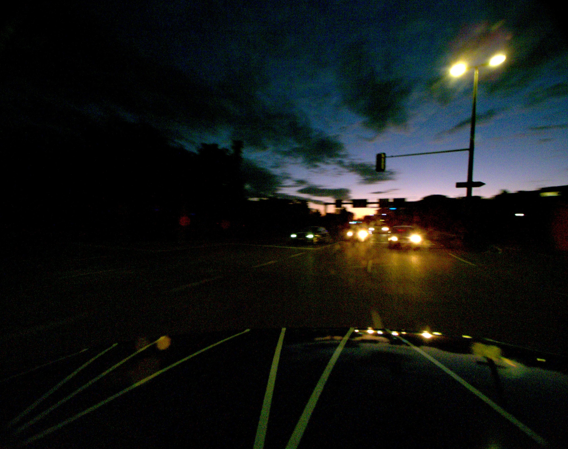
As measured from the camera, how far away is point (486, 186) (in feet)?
39.9

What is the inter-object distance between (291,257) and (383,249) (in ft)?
23.2

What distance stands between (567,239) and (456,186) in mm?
20500

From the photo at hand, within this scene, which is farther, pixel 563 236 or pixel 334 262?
pixel 563 236

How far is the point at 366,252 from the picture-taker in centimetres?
1200

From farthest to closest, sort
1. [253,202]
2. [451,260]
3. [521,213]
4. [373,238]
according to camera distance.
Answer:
[521,213], [253,202], [373,238], [451,260]

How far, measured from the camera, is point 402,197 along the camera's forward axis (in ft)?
160

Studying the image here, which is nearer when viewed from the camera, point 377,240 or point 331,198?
point 377,240

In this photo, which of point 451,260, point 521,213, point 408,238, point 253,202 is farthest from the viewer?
point 521,213

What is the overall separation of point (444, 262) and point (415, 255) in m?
2.05

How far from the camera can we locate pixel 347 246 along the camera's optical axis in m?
15.7

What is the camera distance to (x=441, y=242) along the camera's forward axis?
17.2 meters

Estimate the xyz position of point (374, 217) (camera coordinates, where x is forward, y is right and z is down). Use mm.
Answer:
(39702, 18007, -1365)

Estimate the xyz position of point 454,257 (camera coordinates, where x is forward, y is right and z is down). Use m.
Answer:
(10.18, 8.74, 1.67)

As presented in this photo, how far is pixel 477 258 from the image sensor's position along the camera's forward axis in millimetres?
10024

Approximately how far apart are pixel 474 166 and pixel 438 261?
7577 mm

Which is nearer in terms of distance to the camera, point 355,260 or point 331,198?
point 355,260

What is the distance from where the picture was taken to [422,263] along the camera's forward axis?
8.75 meters

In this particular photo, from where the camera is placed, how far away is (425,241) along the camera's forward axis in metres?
19.5

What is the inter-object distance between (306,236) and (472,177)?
35.5 ft

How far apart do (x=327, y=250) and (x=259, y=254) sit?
4.78m

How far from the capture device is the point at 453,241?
1692 centimetres

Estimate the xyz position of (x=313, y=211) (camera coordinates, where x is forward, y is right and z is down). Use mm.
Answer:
(49071, 7459, -3108)
